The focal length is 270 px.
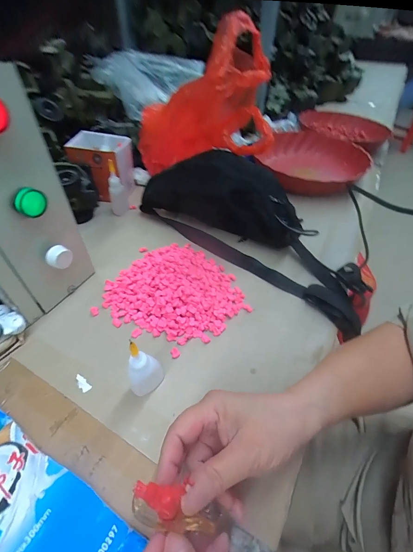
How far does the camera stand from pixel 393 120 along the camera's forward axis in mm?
1673

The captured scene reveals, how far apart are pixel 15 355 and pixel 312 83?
44.29 inches

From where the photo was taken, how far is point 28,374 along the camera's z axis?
11.45 inches

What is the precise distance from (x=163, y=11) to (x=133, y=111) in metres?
0.557

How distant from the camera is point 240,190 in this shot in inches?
15.39

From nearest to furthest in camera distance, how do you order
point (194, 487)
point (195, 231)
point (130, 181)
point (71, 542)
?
point (194, 487), point (71, 542), point (195, 231), point (130, 181)

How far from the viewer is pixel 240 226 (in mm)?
434

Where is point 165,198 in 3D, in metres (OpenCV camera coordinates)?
(-0.069, -0.130, 0.460)

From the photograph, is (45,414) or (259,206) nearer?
(45,414)

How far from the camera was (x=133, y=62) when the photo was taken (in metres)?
0.542

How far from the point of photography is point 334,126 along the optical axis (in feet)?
2.673

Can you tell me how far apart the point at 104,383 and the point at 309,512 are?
32.3 cm

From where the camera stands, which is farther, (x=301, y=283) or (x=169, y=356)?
(x=301, y=283)

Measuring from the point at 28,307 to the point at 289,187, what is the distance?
0.481 m

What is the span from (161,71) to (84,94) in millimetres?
164

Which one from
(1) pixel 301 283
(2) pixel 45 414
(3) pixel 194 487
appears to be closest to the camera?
(3) pixel 194 487

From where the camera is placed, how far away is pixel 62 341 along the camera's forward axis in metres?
0.322

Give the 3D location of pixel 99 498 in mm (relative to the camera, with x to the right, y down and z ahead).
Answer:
(-87, 182, 221)

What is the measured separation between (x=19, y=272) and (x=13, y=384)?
4.64 inches

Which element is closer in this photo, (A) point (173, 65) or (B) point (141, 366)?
(B) point (141, 366)

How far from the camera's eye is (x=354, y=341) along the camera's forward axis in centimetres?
31.2

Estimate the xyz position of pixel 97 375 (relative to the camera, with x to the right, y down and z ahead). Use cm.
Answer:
(-11.8, 10.7, 29.3)

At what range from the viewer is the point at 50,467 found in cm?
23.4
